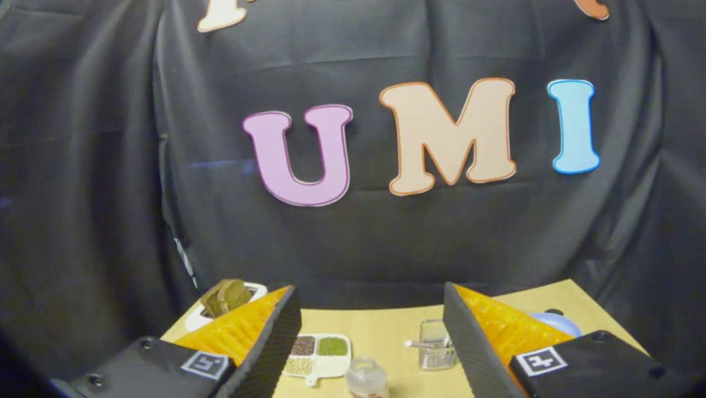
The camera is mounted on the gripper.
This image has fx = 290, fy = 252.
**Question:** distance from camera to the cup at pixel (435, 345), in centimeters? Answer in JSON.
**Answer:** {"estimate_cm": 48.9}

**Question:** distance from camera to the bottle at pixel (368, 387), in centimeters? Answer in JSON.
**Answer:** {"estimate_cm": 33.9}

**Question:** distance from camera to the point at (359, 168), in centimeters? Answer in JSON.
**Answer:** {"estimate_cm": 73.4}

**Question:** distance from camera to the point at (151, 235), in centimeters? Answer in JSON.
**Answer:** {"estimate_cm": 75.7}

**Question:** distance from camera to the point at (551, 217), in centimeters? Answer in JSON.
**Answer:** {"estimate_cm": 72.7}

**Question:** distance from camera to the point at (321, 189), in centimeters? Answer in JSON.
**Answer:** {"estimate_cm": 76.1}

